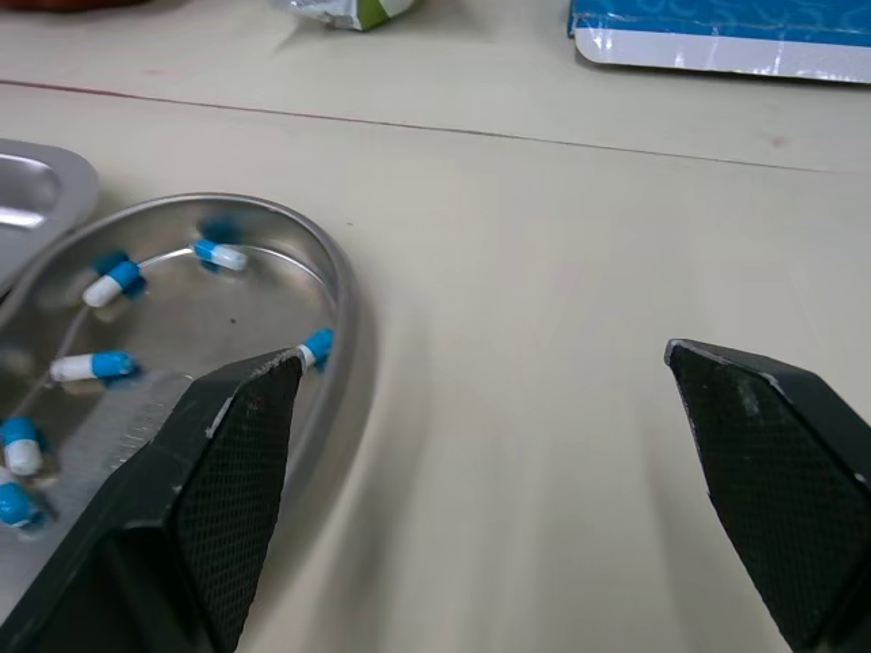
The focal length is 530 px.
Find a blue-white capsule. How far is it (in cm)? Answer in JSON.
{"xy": [104, 363], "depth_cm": 16.6}
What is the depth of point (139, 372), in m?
0.170
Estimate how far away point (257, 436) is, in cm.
7.8
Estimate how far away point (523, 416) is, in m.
0.151
